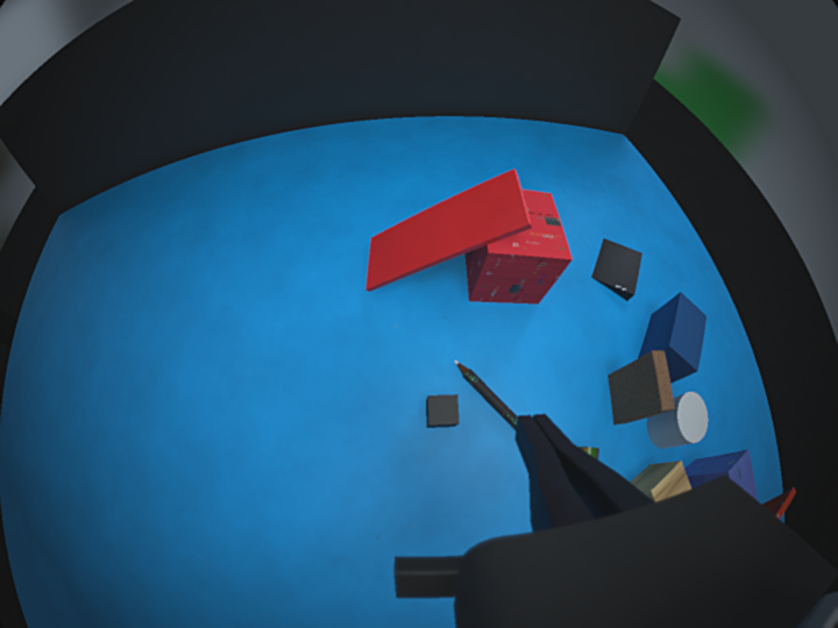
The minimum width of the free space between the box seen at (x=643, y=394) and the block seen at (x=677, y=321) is 3 centimeters.
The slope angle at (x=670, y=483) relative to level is 1 degree.
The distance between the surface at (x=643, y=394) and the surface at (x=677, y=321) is 9 centimeters.
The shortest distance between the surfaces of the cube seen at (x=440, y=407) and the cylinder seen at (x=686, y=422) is 20 centimeters.
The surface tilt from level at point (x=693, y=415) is 0 degrees.
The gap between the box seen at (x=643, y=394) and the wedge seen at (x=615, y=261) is 9 centimeters.
